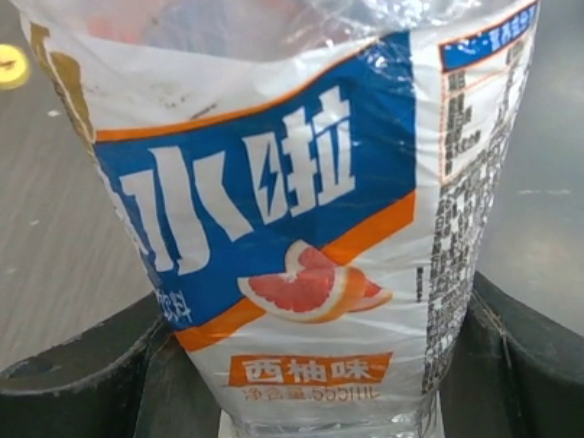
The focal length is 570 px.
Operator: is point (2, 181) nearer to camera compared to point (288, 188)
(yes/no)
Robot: No.
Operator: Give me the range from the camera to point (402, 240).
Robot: Roughly 7.1 centimeters.
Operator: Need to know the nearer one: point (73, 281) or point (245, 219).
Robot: Point (245, 219).
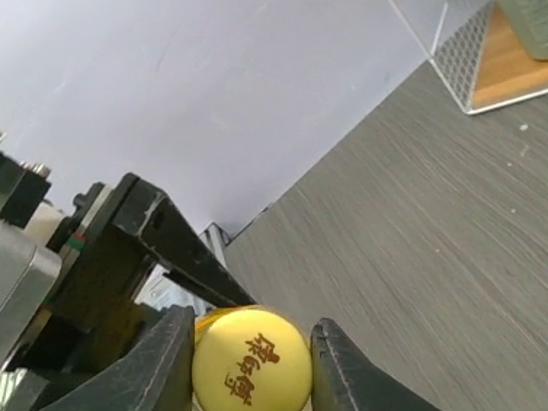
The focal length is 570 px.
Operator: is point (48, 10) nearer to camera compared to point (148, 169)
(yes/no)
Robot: Yes.
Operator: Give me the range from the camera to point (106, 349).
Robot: Roughly 25.3 centimeters.
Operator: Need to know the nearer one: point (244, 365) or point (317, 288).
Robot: Point (244, 365).
